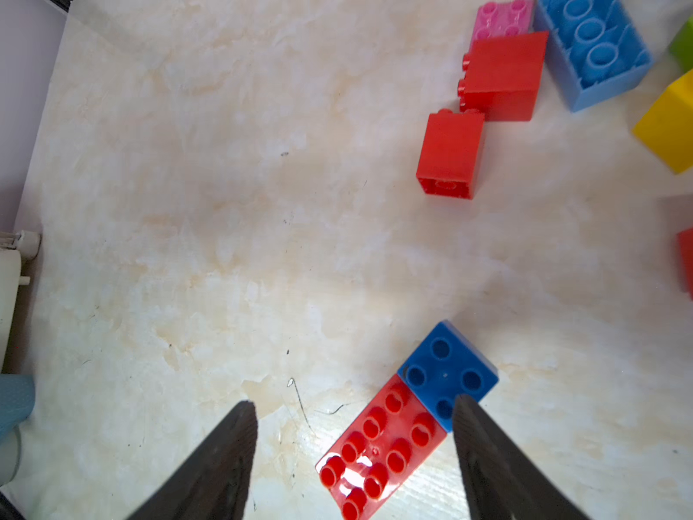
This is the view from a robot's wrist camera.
Relative to the camera, the surface at (407, 476) sits at a depth of 13.4 cm.
Along the optical axis, the surface at (97, 233) is offset behind the surface at (528, 478) by 31.5 cm.
The surface at (349, 83) sits 24.0 cm from the camera.
Between the surface at (646, 380) and the surface at (97, 233), the distance is 52.9 cm.
The camera sees the surface at (646, 380) at a depth of 14.3 cm.
